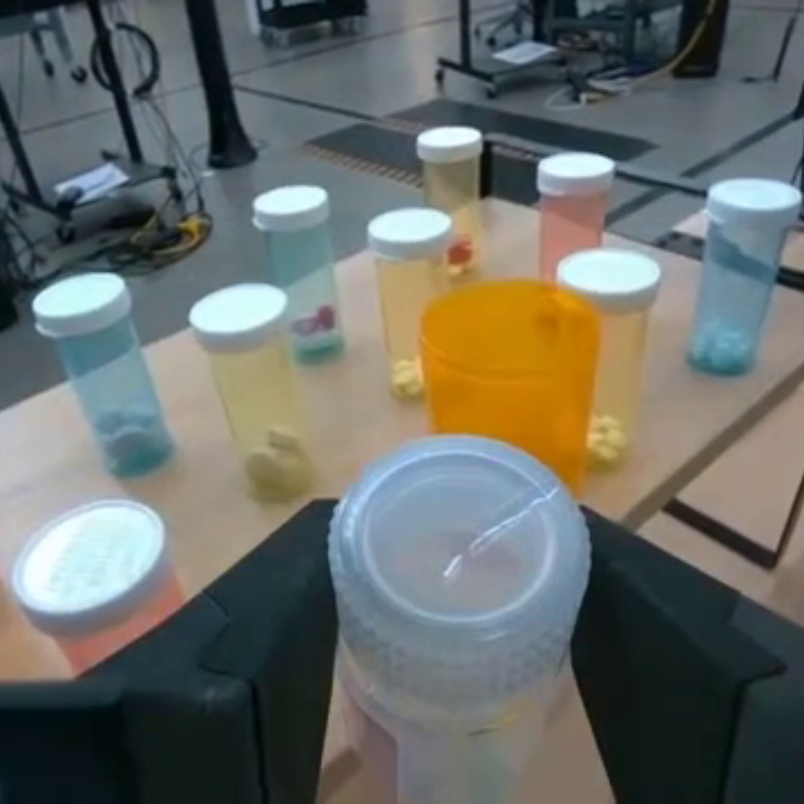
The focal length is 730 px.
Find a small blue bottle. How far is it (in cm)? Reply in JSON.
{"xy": [81, 304], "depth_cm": 20.6}
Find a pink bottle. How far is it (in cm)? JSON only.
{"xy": [572, 175], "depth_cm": 25.2}
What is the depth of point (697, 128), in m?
3.204
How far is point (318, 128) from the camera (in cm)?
373.4
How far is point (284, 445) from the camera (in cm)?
21.7
